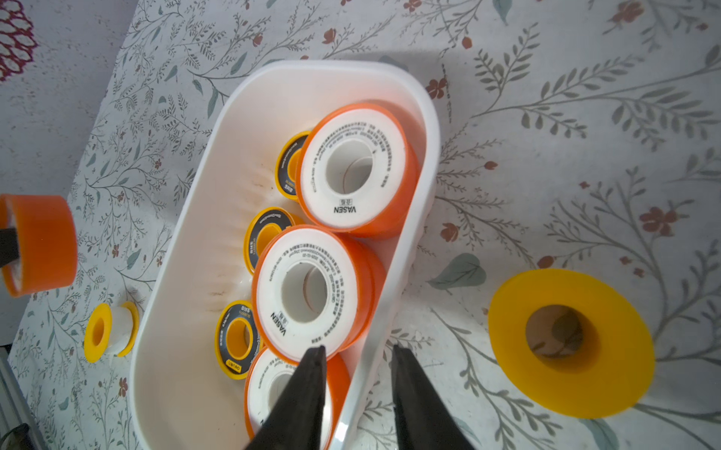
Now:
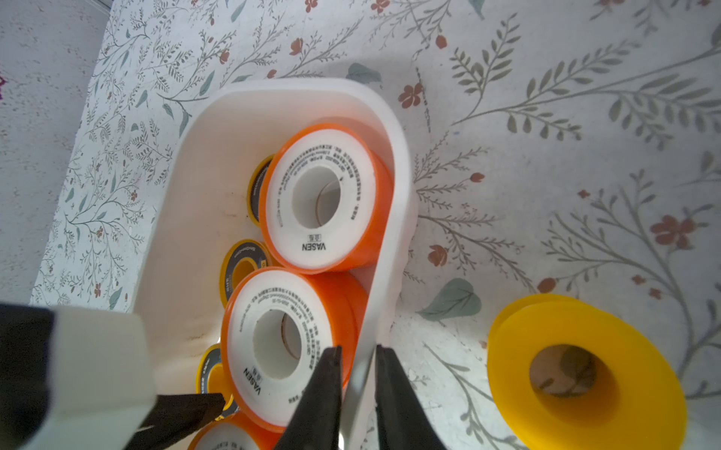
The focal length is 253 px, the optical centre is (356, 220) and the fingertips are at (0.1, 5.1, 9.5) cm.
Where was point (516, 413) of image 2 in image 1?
[511, 362]
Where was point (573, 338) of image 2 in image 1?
[565, 299]
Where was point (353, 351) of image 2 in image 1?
[371, 308]
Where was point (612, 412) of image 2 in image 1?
[595, 362]
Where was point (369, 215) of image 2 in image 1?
[398, 185]
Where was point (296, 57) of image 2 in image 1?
[328, 46]
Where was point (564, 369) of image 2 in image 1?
[555, 334]
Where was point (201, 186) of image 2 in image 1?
[237, 154]
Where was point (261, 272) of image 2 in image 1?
[294, 230]
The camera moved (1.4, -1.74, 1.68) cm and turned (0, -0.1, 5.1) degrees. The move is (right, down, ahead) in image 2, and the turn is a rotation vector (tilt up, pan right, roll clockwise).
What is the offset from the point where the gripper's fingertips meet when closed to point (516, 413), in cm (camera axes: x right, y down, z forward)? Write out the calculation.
Same point in image 1: (511, 362)
Lens distortion: small
Corrected for the turn = (511, 362) rotated by (0, 0.1, -5.1) degrees = (524, 348)
Parallax in y = 348 − 413 = -65 px
Pixels from centre = 348 − 220 = 128 px
Depth = (focal length × move down − pixels from centre × move ahead) / parallax = (253 × (-1.74) − 128 × 1.68) / (-65) = (-440.22 − 215.04) / (-65) = -655.26 / (-65) = 10.1 cm
Right of the camera ≈ 6.4 cm
Down from the camera ≈ 7.3 cm
From the fingertips = (right, down, depth) − fingertips = (6.4, 7.3, 10.1) − (0.1, 5.1, 9.5) = (6.3, 2.2, 0.6) cm
Between the fingers? no
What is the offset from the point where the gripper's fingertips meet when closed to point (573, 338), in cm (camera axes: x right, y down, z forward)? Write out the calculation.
Same point in image 1: (565, 299)
Lens distortion: small
Corrected for the turn = (565, 299) rotated by (0, 0.1, -5.1) degrees = (572, 280)
Parallax in y = 280 − 338 = -58 px
Pixels from centre = 280 − 220 = 60 px
Depth = (focal length × move down − pixels from centre × move ahead) / parallax = (253 × (-1.74) − 60 × 1.68) / (-58) = (-440.22 − 100.8) / (-58) = -541.02 / (-58) = 9.3 cm
Right of the camera ≈ 8.0 cm
Down from the camera ≈ 4.1 cm
From the fingertips = (right, down, depth) − fingertips = (8.0, 4.1, 9.3) − (0.1, 5.1, 9.5) = (7.9, -1.0, -0.2) cm
Between the fingers? no
